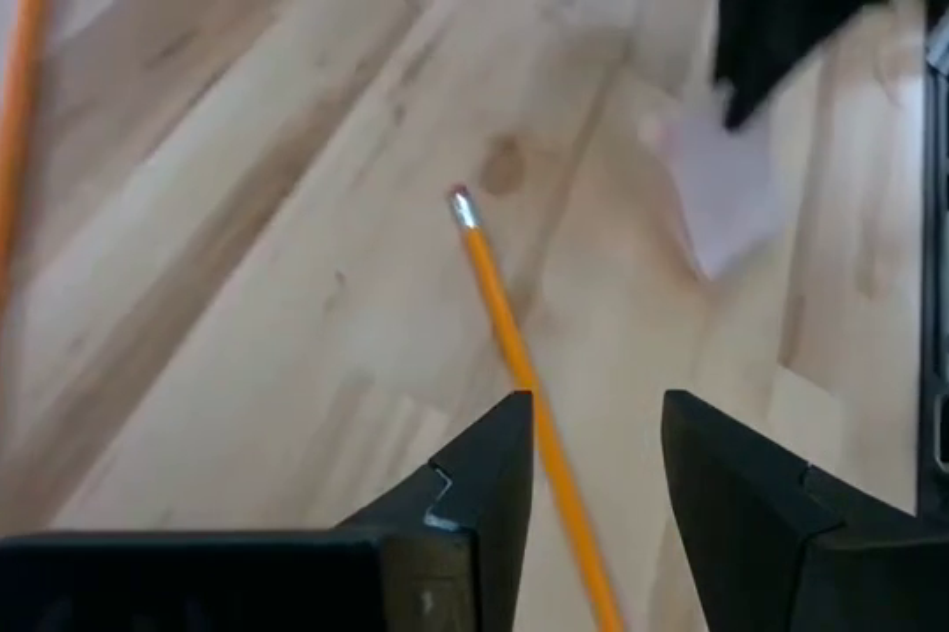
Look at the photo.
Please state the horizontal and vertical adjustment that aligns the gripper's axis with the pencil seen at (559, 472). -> Left: 10 millimetres, down: 70 millimetres
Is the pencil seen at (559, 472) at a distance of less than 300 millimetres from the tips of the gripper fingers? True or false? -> True
